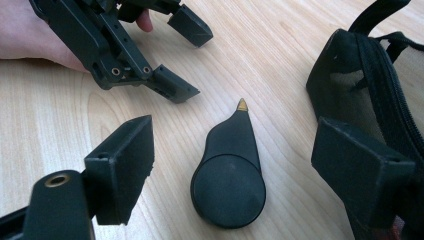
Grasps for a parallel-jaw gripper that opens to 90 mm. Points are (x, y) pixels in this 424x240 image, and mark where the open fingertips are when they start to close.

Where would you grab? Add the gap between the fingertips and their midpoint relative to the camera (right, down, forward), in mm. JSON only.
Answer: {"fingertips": [[183, 154], [268, 154]], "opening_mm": 65, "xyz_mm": [11, 26, 164]}

